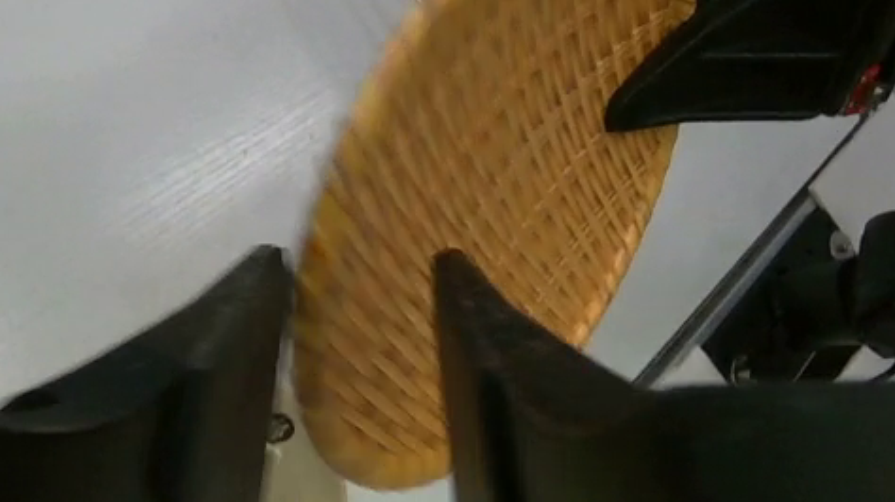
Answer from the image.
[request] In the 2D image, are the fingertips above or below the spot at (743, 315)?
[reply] above
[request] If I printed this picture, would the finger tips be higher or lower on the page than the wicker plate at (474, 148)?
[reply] lower
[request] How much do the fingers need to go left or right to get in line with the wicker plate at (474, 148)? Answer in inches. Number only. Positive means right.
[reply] +1.1
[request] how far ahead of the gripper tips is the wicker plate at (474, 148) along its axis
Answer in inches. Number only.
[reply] 1.6
